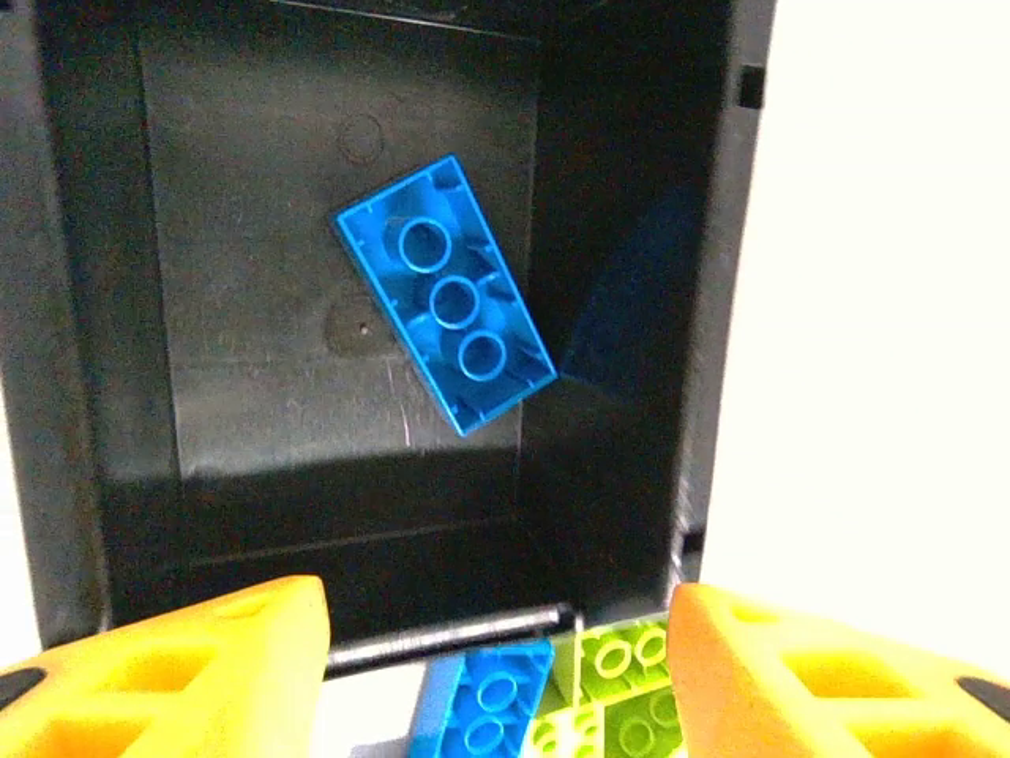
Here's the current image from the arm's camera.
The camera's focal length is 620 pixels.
Q: How long does the blue lego at (418, 237) measure from end to end?
A: Probably 6.4 centimeters.
Q: Find the true width of the blue lego at (418, 237).
A: 3.2 centimeters wide.
Q: Find the real distance, not the image one, between the matte black bin at (226, 425) and the blue lego at (418, 237).
A: Close to 7.2 centimeters.
